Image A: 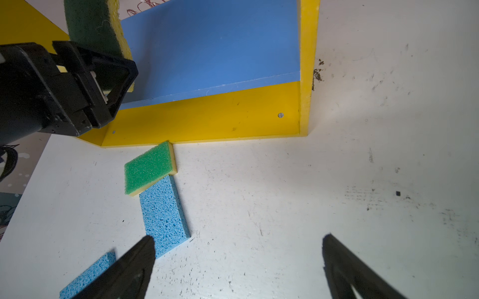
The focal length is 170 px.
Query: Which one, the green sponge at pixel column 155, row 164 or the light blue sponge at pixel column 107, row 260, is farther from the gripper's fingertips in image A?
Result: the light blue sponge
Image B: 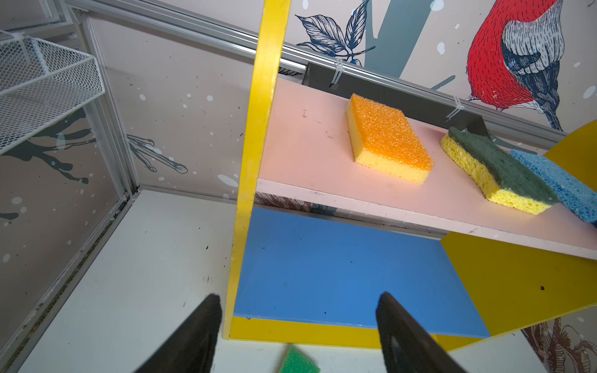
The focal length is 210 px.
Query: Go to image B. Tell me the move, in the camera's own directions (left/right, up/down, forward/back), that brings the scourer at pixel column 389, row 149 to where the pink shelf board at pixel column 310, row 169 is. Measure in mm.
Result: left by 71 mm, down by 17 mm, back by 16 mm
